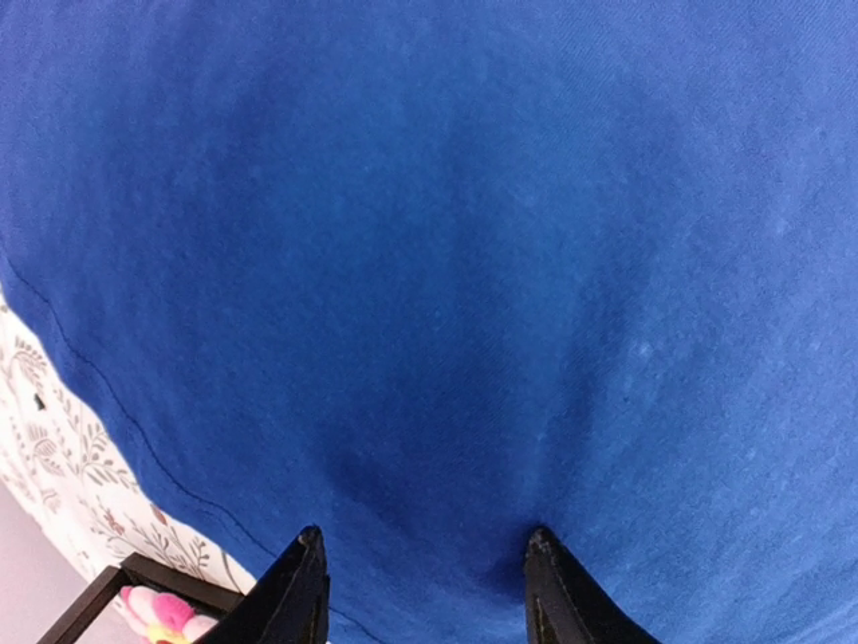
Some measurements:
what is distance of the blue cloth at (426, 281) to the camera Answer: 8.0 cm
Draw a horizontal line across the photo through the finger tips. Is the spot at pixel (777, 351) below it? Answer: no
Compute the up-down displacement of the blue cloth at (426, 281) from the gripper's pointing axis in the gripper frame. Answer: 5.8 cm up
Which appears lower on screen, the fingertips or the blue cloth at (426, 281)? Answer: the fingertips
